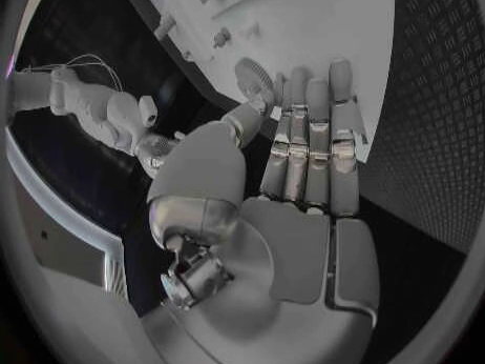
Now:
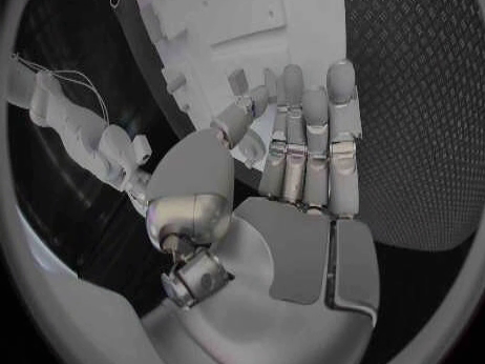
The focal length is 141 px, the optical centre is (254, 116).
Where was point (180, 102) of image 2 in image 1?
[179, 46]
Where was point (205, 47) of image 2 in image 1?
out of view
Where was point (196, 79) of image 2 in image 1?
[183, 12]
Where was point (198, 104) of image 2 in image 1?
[193, 43]
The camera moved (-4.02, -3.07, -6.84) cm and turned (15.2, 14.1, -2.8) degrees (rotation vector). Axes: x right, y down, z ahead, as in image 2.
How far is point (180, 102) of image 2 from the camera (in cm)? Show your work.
In image 1: (179, 46)
Lens distortion: too large to triangulate
Depth ≈ 32.8 cm
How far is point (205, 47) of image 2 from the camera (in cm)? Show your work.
In image 1: out of view, so can't triangulate
Depth ≈ 18.8 cm
